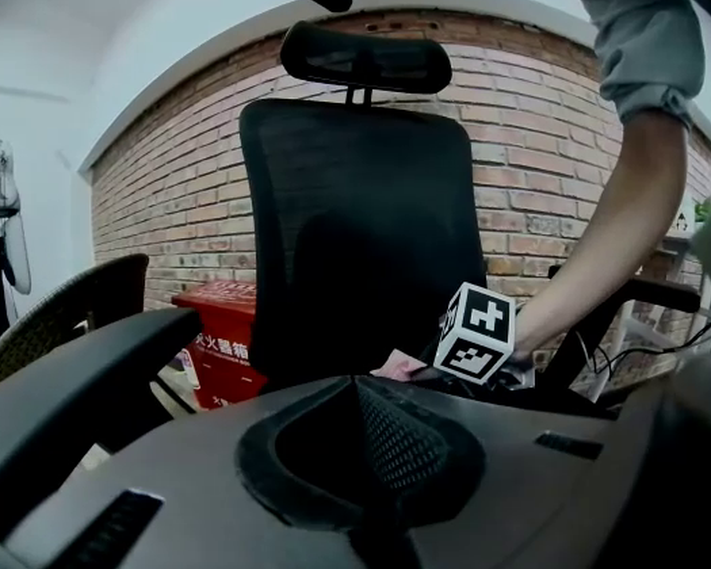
Prompt: Find the depth of the spot at pixel 451,218.
Response: around 40 centimeters

Prompt: Find the depth of the spot at pixel 439,141.
Response: around 40 centimeters

Prompt: Find the depth of the spot at pixel 482,319.
Response: around 19 centimeters

Prompt: Find the depth of the spot at pixel 484,153.
Response: around 45 centimeters

Prompt: Find the depth of the spot at pixel 484,352.
Response: around 18 centimeters

Prompt: Find the depth of the spot at pixel 503,182.
Response: around 45 centimeters

Prompt: Estimate how far from the lens the spot at pixel 481,359 is.
Response: around 19 centimeters

